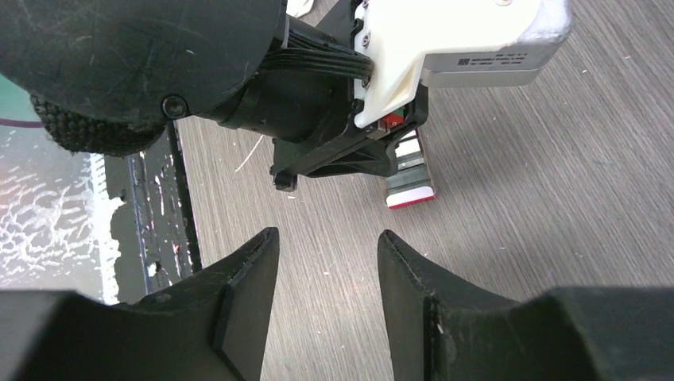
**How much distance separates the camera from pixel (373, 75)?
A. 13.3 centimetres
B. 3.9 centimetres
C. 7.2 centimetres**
A

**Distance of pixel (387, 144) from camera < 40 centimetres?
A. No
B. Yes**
B

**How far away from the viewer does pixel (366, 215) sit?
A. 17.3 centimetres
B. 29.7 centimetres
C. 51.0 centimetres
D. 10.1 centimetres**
B

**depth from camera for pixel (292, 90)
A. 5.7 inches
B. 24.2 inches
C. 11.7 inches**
A

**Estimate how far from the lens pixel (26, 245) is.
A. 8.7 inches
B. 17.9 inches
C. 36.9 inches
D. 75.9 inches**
B

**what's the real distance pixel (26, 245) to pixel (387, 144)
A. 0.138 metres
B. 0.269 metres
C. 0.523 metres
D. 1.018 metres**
C

